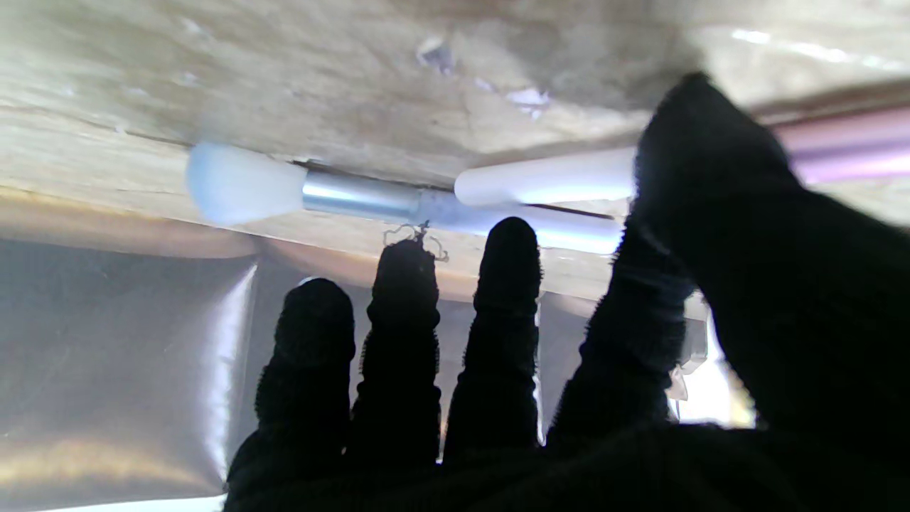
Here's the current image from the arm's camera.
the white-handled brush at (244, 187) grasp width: 2.4 centimeters
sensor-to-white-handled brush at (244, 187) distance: 12.5 centimeters
